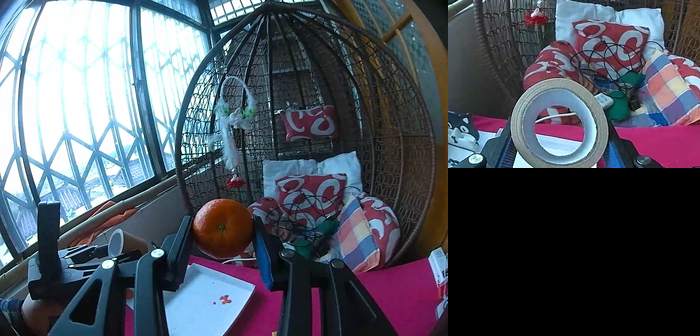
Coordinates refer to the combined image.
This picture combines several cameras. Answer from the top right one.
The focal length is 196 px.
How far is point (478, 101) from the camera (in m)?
0.792
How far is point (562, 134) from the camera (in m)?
0.526
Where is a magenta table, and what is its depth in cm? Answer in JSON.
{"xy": [688, 154], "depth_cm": 45.7}
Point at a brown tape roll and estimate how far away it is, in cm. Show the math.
Position in the image: (526, 142)
Opposite edges: (516, 149), (601, 107)
Size in the image = √((601 - 516)² + (149 - 107)²) = 95 px
Physical size ≈ 4.7 cm
Depth = focal length · physical size / size in the image = 196 · 4.7 / 95 = 9.7 cm
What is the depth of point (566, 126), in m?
0.549
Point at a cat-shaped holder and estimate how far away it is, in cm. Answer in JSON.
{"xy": [455, 126], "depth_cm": 42.7}
